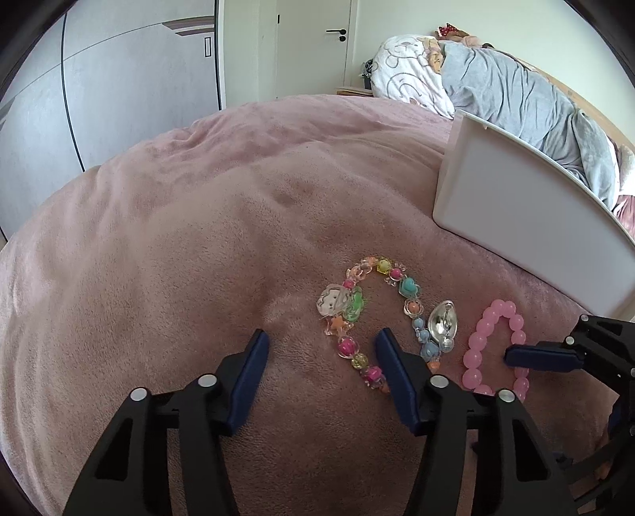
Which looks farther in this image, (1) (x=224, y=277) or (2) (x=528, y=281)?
(2) (x=528, y=281)

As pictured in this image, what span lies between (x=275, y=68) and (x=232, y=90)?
20.17 inches

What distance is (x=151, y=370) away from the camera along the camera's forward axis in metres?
0.09

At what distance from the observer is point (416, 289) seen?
0.14m

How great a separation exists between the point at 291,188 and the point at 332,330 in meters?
0.12

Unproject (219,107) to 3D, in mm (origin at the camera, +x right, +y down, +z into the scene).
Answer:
(-639, -1053, 1185)

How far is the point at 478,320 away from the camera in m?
0.13

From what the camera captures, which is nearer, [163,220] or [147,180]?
[163,220]

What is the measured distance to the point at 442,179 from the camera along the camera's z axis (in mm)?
190

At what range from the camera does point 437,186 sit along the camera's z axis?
0.22 m

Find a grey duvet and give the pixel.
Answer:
[516, 95]

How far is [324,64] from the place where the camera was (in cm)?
144.7

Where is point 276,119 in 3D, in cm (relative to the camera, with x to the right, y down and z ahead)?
(-5.9, -20.7, 27.6)

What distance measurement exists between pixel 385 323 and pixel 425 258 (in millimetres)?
62

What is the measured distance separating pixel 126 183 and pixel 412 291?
27.7 cm

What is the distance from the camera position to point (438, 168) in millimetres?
270

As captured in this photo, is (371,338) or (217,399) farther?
(371,338)

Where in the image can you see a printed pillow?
(409, 72)

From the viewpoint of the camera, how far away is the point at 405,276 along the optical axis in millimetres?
144
